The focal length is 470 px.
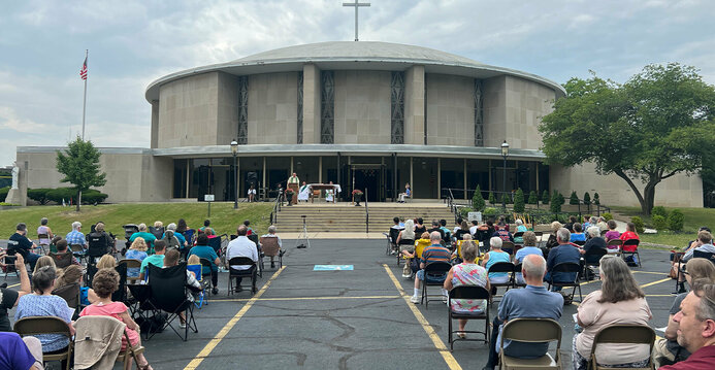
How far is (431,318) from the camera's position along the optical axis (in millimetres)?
8320

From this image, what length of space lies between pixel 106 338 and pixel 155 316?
3.04 m

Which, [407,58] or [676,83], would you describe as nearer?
[676,83]

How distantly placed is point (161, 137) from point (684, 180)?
53.0 m

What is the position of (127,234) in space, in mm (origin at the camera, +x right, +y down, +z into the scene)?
(-8522, 1834, 17438)

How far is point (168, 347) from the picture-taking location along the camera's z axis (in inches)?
270

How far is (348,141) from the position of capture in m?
44.1

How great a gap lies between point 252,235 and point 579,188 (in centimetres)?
4132

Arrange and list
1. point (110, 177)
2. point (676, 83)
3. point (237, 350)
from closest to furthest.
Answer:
point (237, 350), point (676, 83), point (110, 177)

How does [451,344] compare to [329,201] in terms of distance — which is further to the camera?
[329,201]

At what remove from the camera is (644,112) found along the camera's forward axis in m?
32.4

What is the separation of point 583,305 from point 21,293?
253 inches

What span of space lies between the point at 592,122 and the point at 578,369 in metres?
34.0

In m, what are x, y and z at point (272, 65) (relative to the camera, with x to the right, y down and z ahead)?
(-7.68, -10.87, 42.75)

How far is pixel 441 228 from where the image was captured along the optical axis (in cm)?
1520

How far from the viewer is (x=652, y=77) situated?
33.6 m

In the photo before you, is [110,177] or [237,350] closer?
[237,350]

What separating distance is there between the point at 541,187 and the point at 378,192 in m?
16.1

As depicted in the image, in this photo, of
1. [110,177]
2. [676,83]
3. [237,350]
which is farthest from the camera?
[110,177]

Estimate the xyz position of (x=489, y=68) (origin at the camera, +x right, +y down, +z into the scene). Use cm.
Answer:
(1212, -1070, 4322)

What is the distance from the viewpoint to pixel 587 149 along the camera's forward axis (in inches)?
1364

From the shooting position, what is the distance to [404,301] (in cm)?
973

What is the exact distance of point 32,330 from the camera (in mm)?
4855
